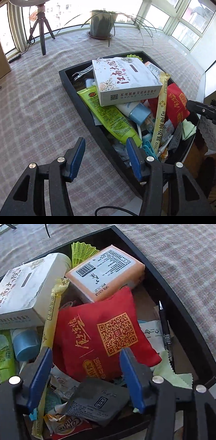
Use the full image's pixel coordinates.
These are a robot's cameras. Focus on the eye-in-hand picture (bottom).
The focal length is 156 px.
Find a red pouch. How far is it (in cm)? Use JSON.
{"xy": [100, 335], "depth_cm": 15.7}
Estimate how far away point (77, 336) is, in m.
0.168
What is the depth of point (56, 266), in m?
0.227
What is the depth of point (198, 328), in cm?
21.0
